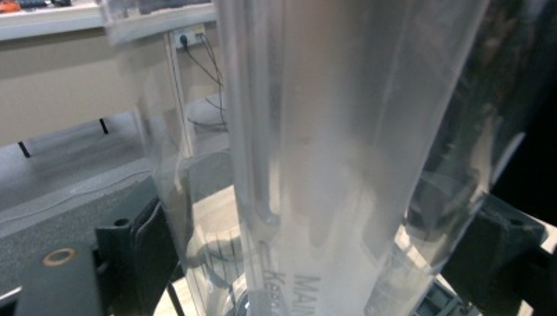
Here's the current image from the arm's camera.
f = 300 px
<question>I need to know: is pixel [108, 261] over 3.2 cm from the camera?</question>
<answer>yes</answer>
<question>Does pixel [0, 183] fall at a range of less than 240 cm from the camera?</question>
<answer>yes</answer>
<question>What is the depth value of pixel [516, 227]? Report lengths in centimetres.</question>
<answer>The camera is 6.5 cm from pixel [516, 227].</answer>
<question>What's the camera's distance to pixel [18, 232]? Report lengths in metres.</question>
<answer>1.207 m or so.</answer>
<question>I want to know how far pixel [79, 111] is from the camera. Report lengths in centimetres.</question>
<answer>Close to 129.8 cm.</answer>
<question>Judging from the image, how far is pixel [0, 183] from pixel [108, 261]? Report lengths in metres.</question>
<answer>Estimated: 1.980 m.</answer>
